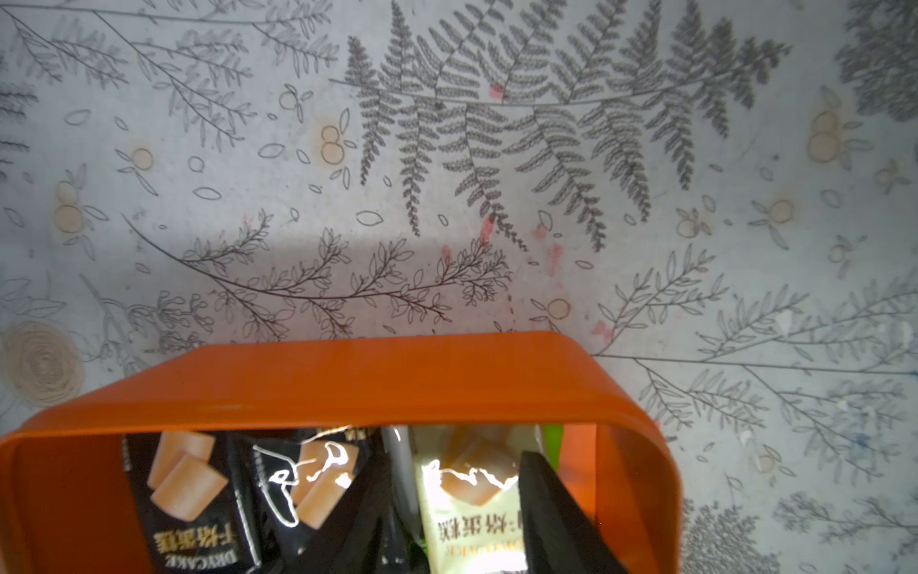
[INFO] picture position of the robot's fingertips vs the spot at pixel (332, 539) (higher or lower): Higher.
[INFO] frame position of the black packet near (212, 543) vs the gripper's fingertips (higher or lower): Lower.
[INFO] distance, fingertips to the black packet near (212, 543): 9.5 cm.
